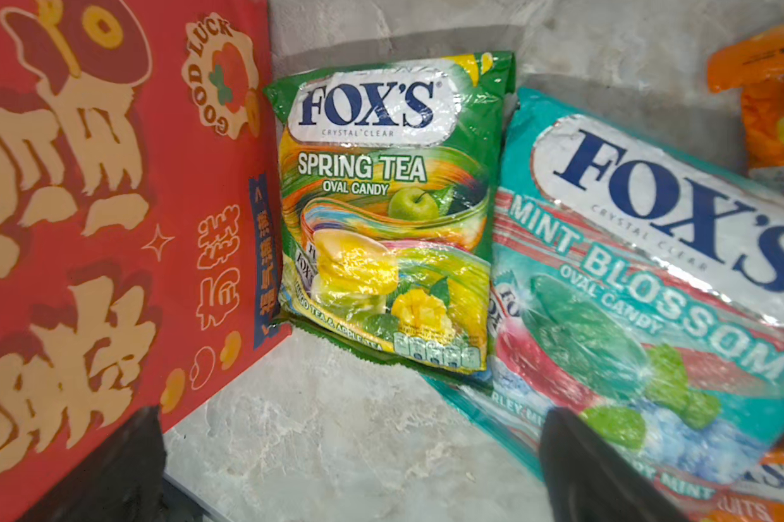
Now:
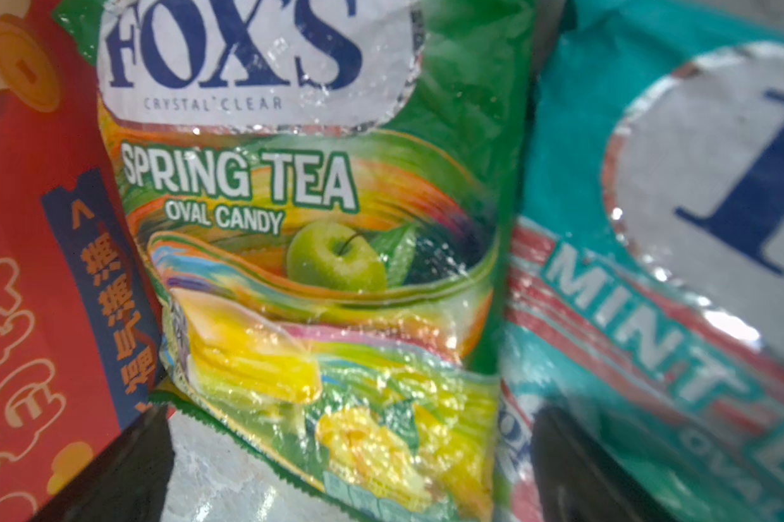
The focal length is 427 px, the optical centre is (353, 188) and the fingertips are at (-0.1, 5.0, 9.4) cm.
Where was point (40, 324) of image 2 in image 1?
[240, 247]
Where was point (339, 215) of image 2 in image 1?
[417, 184]
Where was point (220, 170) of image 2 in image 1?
[357, 164]
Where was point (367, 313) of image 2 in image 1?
[427, 230]
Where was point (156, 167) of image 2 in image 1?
[322, 163]
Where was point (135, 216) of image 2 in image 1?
[299, 192]
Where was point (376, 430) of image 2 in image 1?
[427, 299]
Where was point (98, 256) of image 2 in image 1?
[262, 222]
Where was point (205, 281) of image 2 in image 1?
[340, 223]
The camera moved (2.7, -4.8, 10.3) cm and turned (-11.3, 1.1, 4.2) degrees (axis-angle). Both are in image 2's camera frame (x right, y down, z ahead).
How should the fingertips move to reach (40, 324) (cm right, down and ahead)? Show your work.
Same point in image 1: (240, 247)
Lens distortion: small
With the camera's turn undone = (240, 247) rotated by (11.3, -1.1, -4.2) degrees = (234, 171)
Disparity in x = 234 - 40 = 194 px
Pixels from centre = 234 - 353 = -119 px
Depth = (focal length * move right - pixels from centre * move ahead) / disparity = (427 * 2.7 - (-119) * 10.3) / 194 = (1152.9 - (-1225.7)) / 194 = 2378.6 / 194 = 12.3 cm
Right of the camera ~ -9.0 cm
Down from the camera ~ 3.7 cm
Offset = (right, down, depth) - fingertips = (-9.0, 3.7, 12.3) - (-0.1, 5.0, 9.4) = (-8.9, -1.3, 2.9) cm
Between the fingers? no
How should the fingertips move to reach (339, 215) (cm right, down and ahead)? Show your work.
Same point in image 1: (417, 184)
Lens distortion: small
With the camera's turn undone = (417, 184) rotated by (11.3, -1.1, -4.2) degrees = (406, 94)
Disparity in y = 94 - 215 = -121 px
Pixels from centre = 94 - 188 = -94 px
Depth = (focal length * move down - pixels from centre * move ahead) / disparity = (427 * (-4.8) - (-94) * 10.3) / (-121) = (-2049.6 - (-968.2)) / (-121) = -1081.4 / (-121) = 8.9 cm
Right of the camera = (x - centre x) * depth / focal length = (339 - 353) * 8.9 / 427 = -0.3 cm
Down from the camera = (y - centre y) * depth / focal length = (215 - 188) * 8.9 / 427 = 0.6 cm
Offset = (right, down, depth) - fingertips = (-0.3, 0.6, 8.9) - (-0.1, 5.0, 9.4) = (-0.2, -4.4, -0.5) cm
Between the fingers? no
